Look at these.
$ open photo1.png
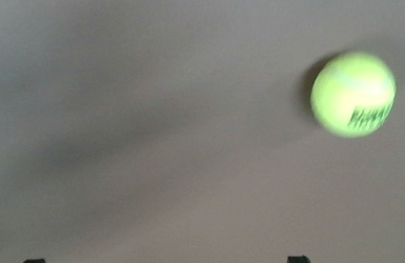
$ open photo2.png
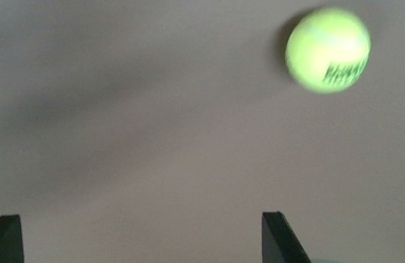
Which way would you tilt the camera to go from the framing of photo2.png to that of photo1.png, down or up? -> up
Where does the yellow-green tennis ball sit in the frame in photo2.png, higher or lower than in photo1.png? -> higher
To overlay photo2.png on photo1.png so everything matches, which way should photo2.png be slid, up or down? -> down
